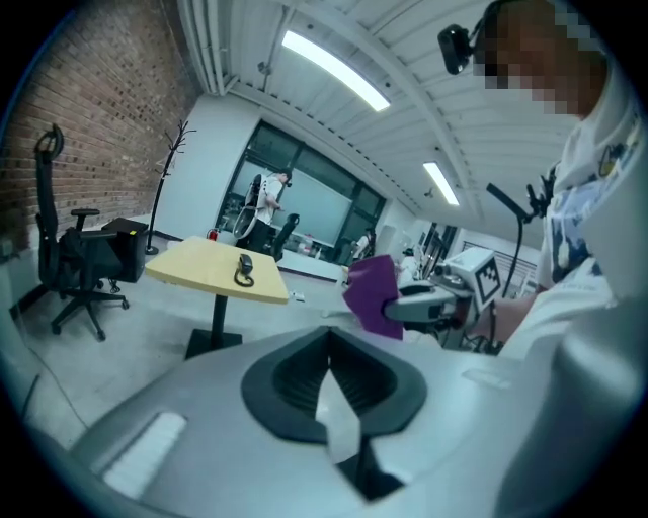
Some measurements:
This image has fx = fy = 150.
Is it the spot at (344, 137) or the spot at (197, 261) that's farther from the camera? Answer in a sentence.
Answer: Comparing the spot at (197, 261) and the spot at (344, 137), the more distant object is the spot at (344, 137).
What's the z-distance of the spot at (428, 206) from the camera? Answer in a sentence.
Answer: In this image, the depth of the spot at (428, 206) is roughly 3.70 m.
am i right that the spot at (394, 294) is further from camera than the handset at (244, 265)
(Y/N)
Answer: N
